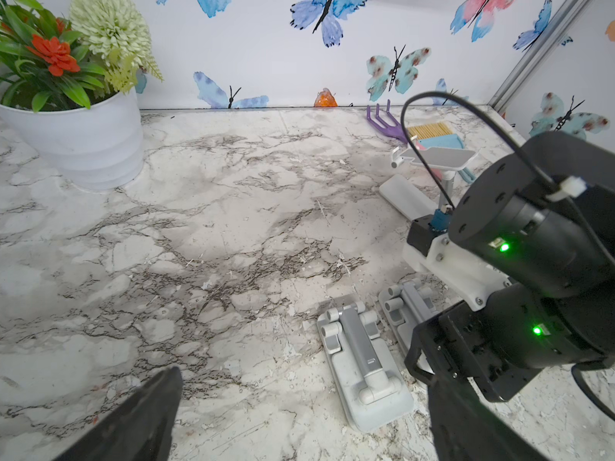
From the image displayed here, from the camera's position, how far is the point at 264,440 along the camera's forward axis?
0.757 ft

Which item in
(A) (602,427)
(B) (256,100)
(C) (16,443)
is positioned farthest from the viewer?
(B) (256,100)

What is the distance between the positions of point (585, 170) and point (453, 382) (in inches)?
4.67

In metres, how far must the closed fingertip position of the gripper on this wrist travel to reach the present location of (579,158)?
0.165

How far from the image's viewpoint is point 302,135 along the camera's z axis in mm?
478

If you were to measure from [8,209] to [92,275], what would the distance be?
0.447ft

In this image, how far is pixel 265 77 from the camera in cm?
49.2

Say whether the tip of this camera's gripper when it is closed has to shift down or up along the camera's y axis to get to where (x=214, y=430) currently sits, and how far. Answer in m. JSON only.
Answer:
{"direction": "down", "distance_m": 0.116}

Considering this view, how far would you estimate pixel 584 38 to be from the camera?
58.9cm

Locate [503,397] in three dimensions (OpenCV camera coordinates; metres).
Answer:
(0.133, 0.106, 0.178)

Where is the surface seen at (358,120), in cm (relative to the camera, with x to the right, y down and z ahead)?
(10.5, -21.3, 54.2)

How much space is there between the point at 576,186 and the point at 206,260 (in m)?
0.313

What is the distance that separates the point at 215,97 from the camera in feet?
1.585

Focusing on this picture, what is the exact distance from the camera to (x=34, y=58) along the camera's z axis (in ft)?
0.696

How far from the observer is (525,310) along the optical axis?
15.9cm

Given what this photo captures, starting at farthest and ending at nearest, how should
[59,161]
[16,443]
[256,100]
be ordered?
[256,100] → [59,161] → [16,443]

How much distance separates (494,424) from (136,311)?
30.3cm

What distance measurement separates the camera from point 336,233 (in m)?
0.372

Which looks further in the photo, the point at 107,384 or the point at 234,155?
the point at 234,155

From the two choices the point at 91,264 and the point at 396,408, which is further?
the point at 91,264

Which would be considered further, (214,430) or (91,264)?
(91,264)

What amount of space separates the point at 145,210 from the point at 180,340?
168 mm

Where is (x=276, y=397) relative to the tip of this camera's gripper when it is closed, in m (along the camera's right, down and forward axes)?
(-0.028, 0.101, 0.156)

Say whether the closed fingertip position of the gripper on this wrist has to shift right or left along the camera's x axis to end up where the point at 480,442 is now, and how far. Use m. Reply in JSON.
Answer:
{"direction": "right", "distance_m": 0.049}

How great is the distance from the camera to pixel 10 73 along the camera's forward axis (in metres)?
0.238

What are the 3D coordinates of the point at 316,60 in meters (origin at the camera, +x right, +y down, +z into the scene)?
(0.016, -0.306, 0.502)

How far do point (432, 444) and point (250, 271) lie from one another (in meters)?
0.252
